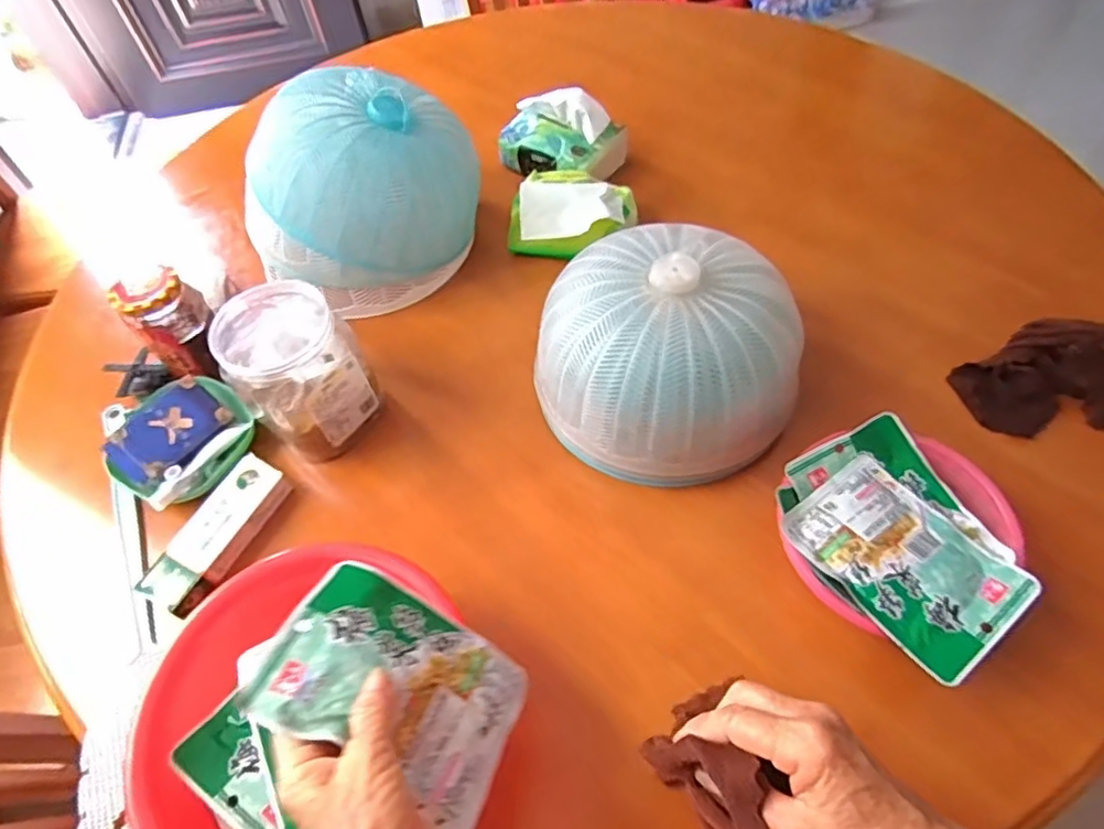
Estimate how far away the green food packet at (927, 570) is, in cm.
49.9
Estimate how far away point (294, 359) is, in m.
0.562
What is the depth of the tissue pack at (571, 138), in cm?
83.6
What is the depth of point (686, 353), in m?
0.530
